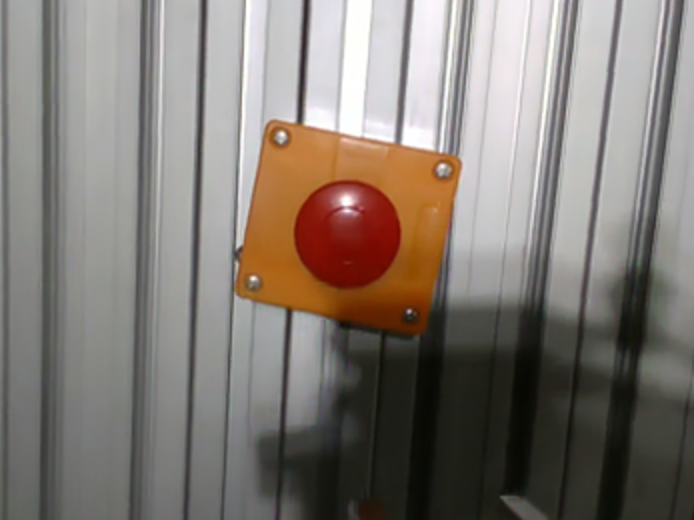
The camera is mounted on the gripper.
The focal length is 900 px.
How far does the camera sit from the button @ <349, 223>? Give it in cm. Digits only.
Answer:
33.4
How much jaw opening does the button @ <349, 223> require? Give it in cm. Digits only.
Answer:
3.9
